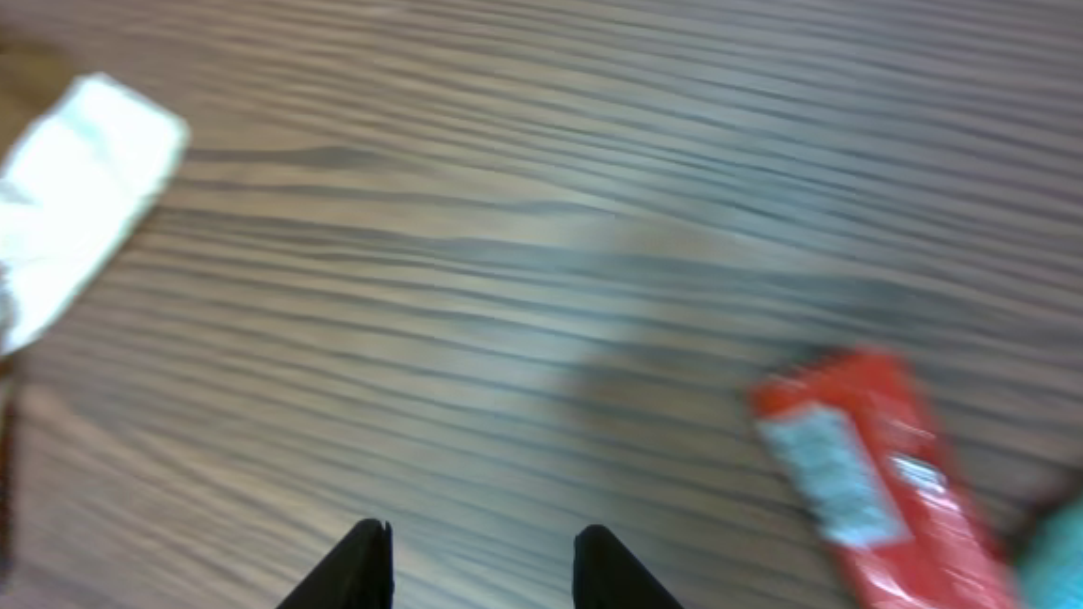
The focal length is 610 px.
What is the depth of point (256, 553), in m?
0.219
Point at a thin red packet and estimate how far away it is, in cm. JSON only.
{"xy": [843, 423], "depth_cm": 14.9}
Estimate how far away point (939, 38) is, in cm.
15.2
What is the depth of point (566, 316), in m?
0.183
